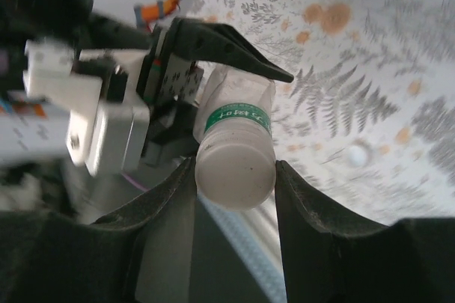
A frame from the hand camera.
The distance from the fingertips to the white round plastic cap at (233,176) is 13 mm.
